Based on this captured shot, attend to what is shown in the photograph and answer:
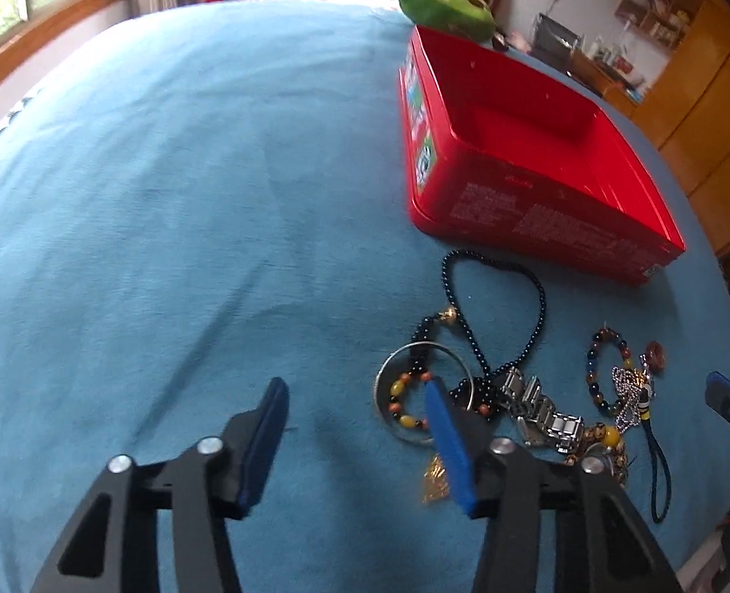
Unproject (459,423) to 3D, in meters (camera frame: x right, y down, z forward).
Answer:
(0.028, 0.037, 0.087)

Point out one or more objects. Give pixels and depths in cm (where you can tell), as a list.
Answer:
- blue cloth (174, 225): 16.0 cm
- multicolour bead bracelet (593, 372)
- green plush toy (445, 2)
- metal watch band (538, 413)
- empty red tin box (528, 209): 16.4 cm
- black bead necklace (538, 299)

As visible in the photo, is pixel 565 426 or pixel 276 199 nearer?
pixel 565 426

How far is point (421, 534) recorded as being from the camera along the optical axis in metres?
0.12

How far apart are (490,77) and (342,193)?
9.82 inches

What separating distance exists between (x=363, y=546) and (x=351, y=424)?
0.198ft

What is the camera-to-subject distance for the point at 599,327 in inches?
7.65

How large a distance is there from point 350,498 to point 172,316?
121mm

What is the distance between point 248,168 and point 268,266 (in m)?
0.08

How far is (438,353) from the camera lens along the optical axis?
160 mm

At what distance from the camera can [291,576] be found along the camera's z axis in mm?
99

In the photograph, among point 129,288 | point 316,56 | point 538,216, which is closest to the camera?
point 129,288

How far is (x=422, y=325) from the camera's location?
0.16 m

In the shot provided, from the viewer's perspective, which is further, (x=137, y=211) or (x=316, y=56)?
(x=316, y=56)

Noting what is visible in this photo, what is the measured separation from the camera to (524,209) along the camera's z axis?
0.16 meters

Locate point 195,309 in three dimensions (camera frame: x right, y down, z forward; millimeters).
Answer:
(-84, 6, 143)

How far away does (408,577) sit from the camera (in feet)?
0.35

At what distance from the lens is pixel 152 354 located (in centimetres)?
12.9
